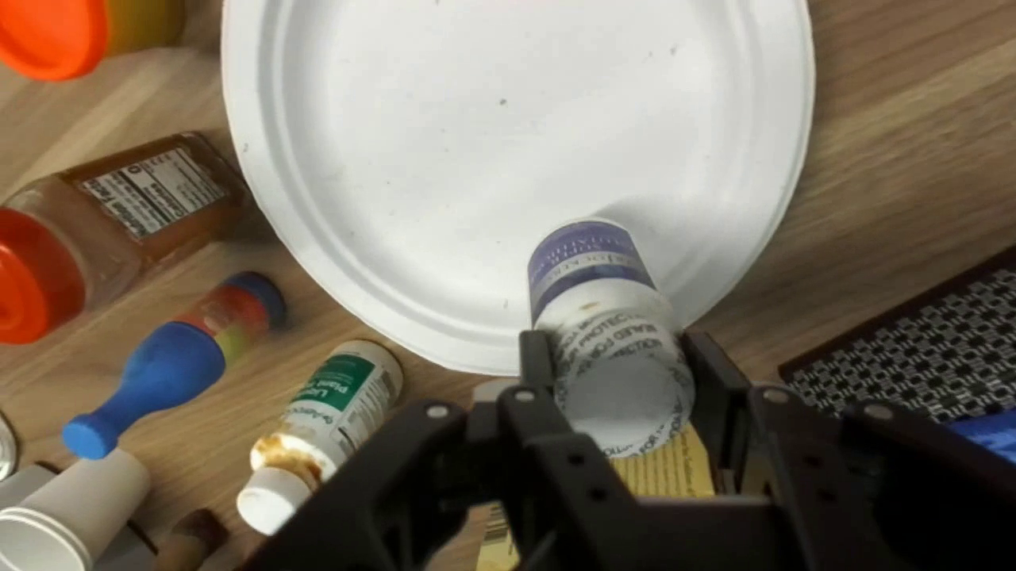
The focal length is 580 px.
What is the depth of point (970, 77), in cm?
19.8
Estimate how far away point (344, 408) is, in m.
0.26
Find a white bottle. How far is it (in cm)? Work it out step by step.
Position in the image: (333, 417)
Endpoints: (243, 518), (388, 352)
Size in pixels = √((388 − 243)² + (518 − 352)²) = 220 px
True size ≈ 9.7 cm
Depth = focal length × true size ÷ size in pixels = 580 × 9.7 ÷ 220 = 25.6 cm
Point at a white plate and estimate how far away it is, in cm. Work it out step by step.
Position in the image: (449, 124)
Endpoints: (252, 187), (793, 187)
Size in pixels = 793 − 252 = 541 px
True size ≈ 21.4 cm
Depth = focal length × true size ÷ size in pixels = 580 × 21.4 ÷ 541 = 22.9 cm
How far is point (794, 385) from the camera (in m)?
0.24
